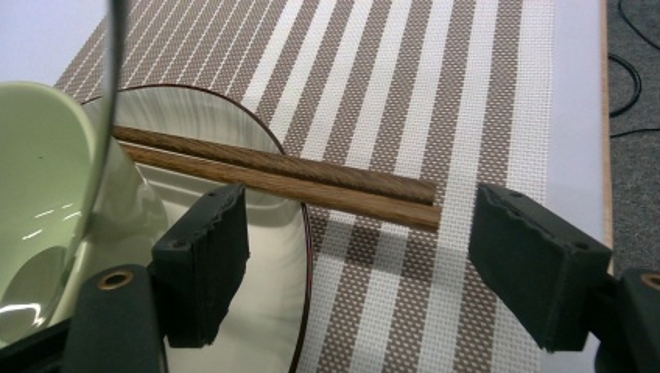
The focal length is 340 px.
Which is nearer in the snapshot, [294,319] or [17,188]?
[294,319]

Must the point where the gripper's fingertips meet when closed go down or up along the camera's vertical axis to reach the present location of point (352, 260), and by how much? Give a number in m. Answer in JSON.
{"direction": "down", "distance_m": 0.024}

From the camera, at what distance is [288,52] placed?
195 millimetres

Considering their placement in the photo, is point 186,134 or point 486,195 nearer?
point 486,195

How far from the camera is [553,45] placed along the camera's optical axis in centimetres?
15.9

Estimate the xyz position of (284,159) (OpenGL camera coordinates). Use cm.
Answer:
(-1.6, 0.9, -11.8)

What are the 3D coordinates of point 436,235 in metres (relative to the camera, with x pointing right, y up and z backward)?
(0.043, -0.020, -0.134)

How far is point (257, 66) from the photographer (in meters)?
0.197

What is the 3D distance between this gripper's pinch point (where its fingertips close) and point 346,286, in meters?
0.039

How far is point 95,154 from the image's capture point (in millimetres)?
87

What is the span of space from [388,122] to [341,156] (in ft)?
0.091

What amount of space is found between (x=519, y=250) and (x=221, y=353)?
0.107 m

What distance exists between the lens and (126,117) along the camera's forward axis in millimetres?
165

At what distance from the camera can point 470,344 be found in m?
0.116

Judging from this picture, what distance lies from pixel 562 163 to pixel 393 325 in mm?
94

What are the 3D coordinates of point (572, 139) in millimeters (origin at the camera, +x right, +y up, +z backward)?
(101, 19, -139)

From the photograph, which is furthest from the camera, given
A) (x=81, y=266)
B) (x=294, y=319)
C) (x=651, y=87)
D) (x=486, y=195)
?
(x=651, y=87)

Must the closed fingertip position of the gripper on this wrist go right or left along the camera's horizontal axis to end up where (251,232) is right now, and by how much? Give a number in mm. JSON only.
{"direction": "left", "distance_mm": 42}

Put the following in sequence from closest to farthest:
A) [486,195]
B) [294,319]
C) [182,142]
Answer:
[486,195] → [294,319] → [182,142]

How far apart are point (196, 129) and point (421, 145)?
0.345 ft

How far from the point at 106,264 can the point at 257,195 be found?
74 millimetres

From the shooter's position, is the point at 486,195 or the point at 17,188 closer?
the point at 486,195

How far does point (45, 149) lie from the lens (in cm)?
13.1

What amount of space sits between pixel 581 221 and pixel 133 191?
0.154 m

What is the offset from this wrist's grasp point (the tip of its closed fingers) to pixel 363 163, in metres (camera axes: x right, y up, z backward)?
(0.007, 0.016, -0.042)

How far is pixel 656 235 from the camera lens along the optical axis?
0.696m

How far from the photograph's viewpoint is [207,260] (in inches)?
2.79
